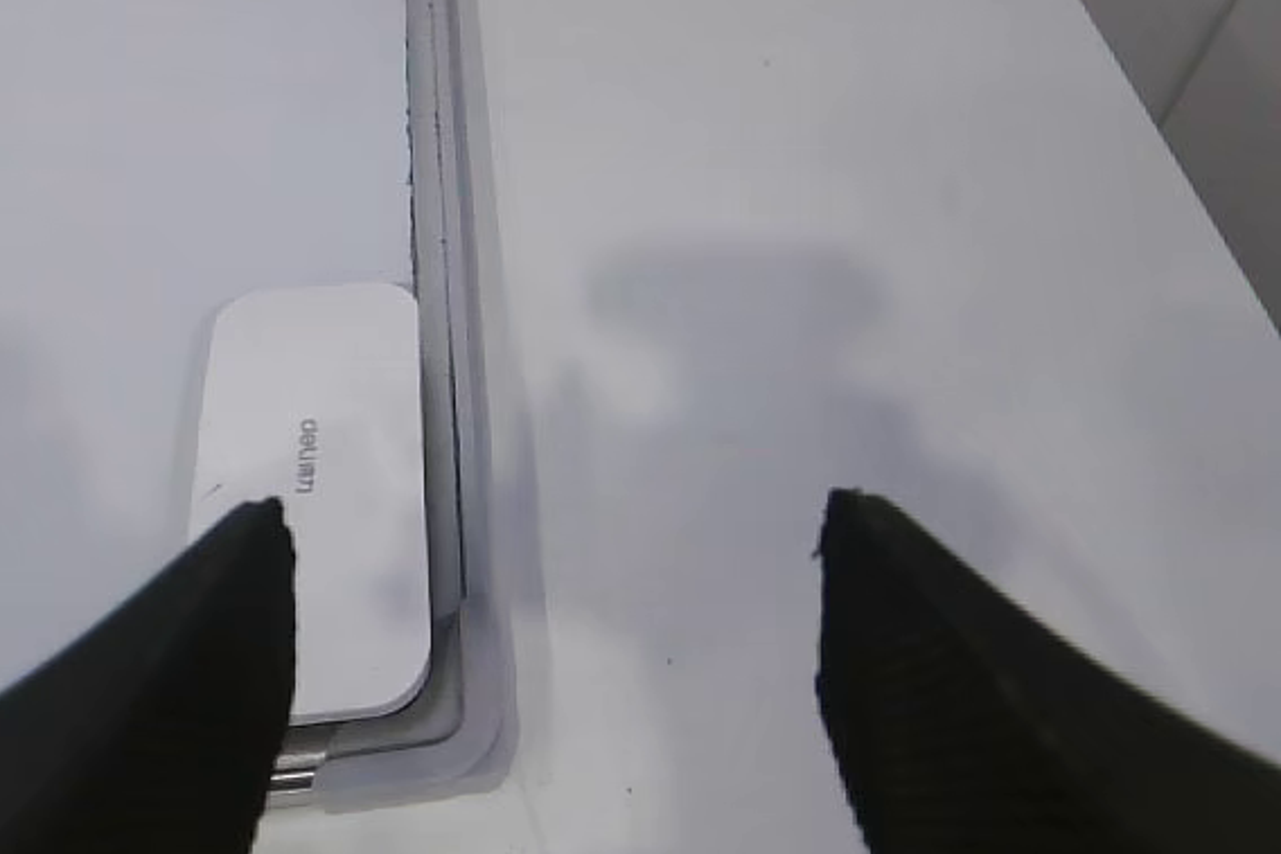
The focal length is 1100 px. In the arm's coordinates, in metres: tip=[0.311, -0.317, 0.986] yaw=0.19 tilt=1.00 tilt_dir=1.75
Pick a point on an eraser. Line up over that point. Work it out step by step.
Eraser: pixel (323, 492)
Where the gripper would land: (529, 840)
Offset right in the image ~ -0.053 m
Offset up in the image ~ 0.077 m
Image right, in the arm's axes = (cos(yaw), sin(yaw)) = (cos(0.19), sin(0.19)) = (0.982, 0.189)
Image up, in the arm's axes = (-sin(yaw), cos(yaw)) = (-0.189, 0.982)
Move = offset right * image right + offset up * image up = -0.053 * (0.982, 0.189) + 0.077 * (-0.189, 0.982) = (-0.067, 0.066) m
Goal = tip + move = (0.311, -0.317) + (-0.067, 0.066) = (0.244, -0.251) m
Distance to move = sqrt((-0.067)**2 + 0.066**2) = 0.094 m
Already lined up (within 0.02 m)? 0.094 >= 0.02, so no
